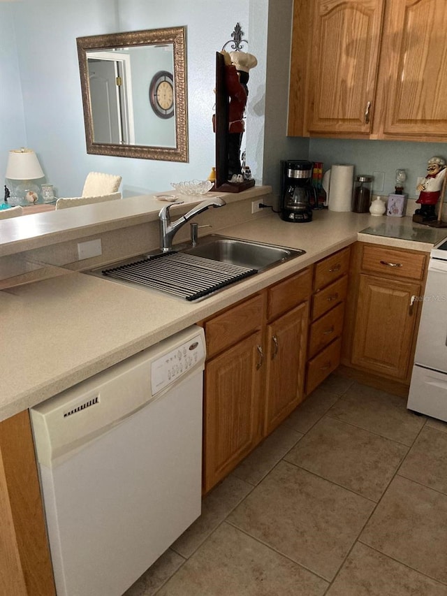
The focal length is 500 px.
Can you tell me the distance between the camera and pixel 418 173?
2938 mm

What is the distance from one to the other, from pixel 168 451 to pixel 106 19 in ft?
13.4

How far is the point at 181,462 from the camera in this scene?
162 centimetres

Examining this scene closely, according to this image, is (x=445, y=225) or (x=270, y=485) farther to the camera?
(x=445, y=225)

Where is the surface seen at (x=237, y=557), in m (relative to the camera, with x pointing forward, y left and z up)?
(1.76, -0.05, -0.92)

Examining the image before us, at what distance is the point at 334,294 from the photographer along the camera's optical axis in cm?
260

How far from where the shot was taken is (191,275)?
1.90 meters

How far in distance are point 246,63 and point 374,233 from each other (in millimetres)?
1084

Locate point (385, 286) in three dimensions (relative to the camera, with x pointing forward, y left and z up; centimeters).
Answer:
(261, -86, 6)

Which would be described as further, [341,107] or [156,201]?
[341,107]

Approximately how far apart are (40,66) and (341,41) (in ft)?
11.5

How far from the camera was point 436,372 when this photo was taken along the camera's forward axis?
247 centimetres

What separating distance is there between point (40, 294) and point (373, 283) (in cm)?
173

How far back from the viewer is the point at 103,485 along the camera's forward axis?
1.32 meters

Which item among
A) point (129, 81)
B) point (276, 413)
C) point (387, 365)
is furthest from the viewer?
point (129, 81)

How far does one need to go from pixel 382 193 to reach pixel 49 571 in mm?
2686

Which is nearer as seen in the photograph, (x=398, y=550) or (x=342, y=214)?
(x=398, y=550)

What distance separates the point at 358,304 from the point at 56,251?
1.64 metres

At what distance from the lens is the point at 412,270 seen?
8.18ft

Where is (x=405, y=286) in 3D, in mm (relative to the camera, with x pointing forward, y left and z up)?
(2545, -934, 57)

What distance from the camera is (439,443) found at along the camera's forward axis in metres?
2.39

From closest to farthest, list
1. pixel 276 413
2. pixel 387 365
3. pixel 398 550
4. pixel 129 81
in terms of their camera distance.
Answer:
pixel 398 550 < pixel 276 413 < pixel 387 365 < pixel 129 81

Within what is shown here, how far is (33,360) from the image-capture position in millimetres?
1224
